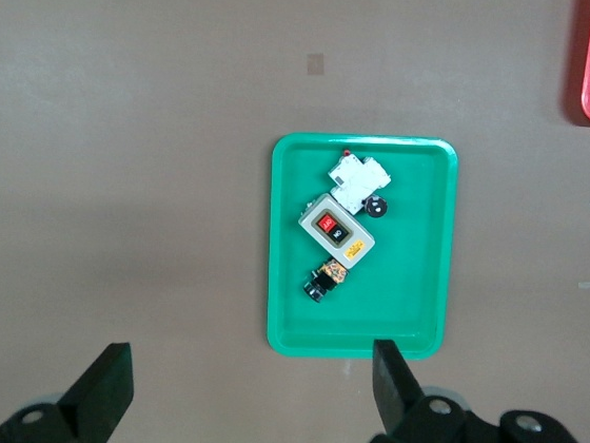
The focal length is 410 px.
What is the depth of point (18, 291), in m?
0.625
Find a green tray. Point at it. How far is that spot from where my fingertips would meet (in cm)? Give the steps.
Where the fingertips would meet: at (254, 349), depth ≈ 16.4 cm
Green tray: at (393, 295), depth ≈ 62.4 cm
Forward = object depth − fingertip depth = 62.4 − 16.4 = 46.0 cm
Right of the fingertips ≈ 18.4 cm
Down from the fingertips ≈ 9.3 cm
Distance = √(forward² + right² + down²) = √(46.0² + 18.4² + 9.3²) = 50.4 cm
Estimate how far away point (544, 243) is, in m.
0.618
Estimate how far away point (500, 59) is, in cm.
58.3
